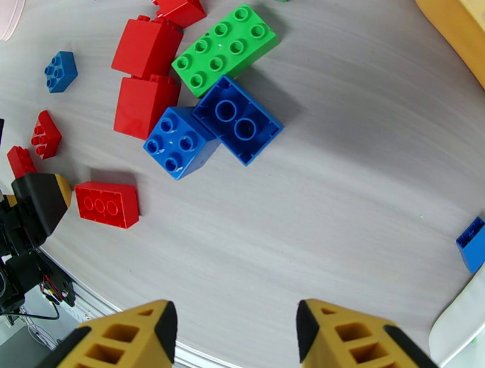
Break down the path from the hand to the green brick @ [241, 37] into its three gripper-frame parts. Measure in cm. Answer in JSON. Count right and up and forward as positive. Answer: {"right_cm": -0.2, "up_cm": 10.2, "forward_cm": 9.9}
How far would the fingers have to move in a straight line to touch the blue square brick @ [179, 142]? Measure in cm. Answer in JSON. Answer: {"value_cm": 9.4}
